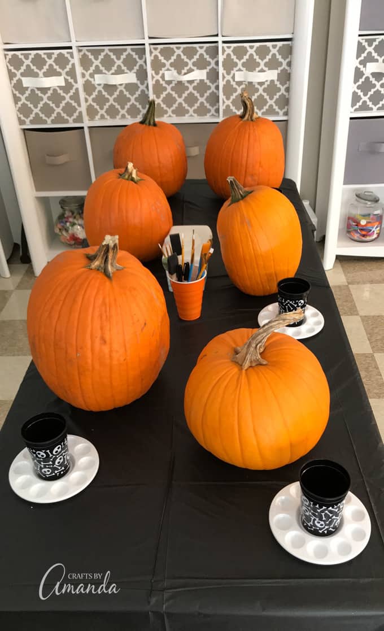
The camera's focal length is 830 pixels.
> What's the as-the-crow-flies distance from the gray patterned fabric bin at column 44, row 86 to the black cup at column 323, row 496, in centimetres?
248.0 centimetres
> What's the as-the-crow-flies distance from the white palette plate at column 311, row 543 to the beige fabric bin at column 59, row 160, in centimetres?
251.0 centimetres
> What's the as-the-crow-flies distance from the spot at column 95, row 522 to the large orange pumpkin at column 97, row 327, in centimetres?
36.4 centimetres
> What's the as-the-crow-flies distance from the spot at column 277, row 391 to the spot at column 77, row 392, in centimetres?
40.6 centimetres
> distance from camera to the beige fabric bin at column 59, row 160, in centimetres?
352.5 centimetres
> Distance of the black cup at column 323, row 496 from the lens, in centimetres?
135.9 centimetres
